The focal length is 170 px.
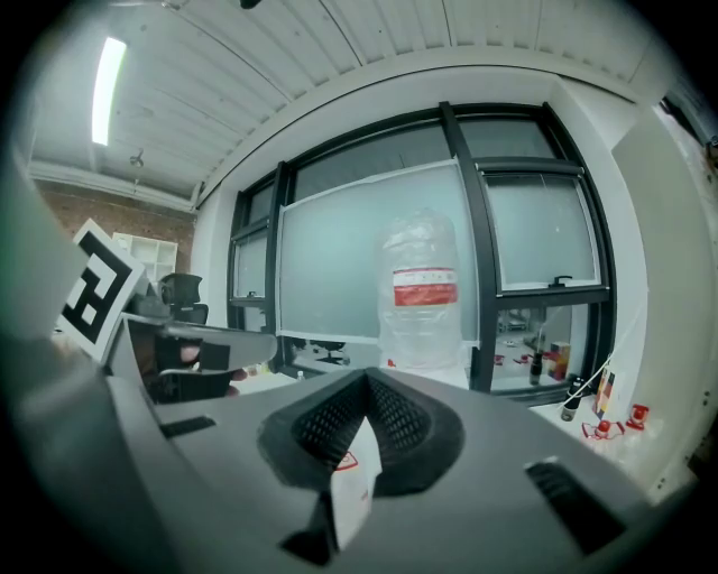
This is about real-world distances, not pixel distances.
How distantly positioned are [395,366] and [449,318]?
216 millimetres

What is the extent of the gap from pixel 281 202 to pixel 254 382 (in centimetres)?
169.5

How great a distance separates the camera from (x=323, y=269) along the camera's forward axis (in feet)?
4.214

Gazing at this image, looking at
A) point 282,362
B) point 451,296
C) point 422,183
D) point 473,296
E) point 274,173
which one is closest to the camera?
point 451,296

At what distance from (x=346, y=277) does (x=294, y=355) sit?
0.953 meters

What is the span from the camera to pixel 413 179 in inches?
40.52

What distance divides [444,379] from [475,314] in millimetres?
604

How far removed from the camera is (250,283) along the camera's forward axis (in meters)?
1.673

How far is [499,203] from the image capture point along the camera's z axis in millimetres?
801

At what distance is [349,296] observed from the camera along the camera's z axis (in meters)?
1.187

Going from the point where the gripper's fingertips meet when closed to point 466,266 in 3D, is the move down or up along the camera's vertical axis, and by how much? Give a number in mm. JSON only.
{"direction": "up", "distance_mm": 169}

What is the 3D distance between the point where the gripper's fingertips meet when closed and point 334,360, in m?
1.357

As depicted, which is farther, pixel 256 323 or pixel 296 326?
pixel 256 323

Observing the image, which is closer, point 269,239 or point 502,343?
point 502,343

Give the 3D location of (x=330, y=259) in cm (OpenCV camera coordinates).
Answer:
(-24.5, -20.3, 126.2)

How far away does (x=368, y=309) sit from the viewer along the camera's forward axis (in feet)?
3.698

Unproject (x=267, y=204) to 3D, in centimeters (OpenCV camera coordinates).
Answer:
(-113.3, -97.4, 175.3)

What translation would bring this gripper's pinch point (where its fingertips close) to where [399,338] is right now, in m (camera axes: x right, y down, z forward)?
(0.108, 0.088, 0.339)

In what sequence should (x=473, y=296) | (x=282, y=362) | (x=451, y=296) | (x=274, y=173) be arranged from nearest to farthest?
(x=451, y=296) < (x=473, y=296) < (x=282, y=362) < (x=274, y=173)

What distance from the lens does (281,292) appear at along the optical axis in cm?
147.2

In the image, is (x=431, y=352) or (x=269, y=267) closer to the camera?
(x=431, y=352)

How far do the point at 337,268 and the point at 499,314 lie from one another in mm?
1124

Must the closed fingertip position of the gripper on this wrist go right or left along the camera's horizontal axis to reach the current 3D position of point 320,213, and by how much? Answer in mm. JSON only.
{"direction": "left", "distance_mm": 346}

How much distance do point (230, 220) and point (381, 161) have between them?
2.005 meters

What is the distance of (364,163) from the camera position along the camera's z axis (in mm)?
1250

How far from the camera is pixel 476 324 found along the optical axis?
855 millimetres

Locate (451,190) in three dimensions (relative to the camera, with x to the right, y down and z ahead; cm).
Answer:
(56.7, -61.7, 92.9)
